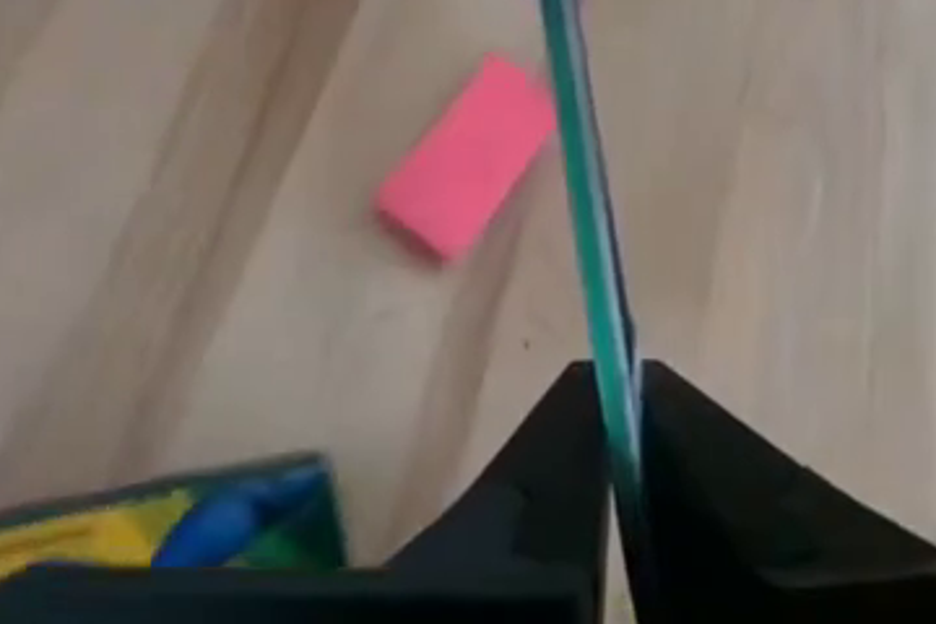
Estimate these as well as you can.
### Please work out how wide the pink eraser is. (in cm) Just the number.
1.9

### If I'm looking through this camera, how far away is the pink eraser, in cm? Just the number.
16.3

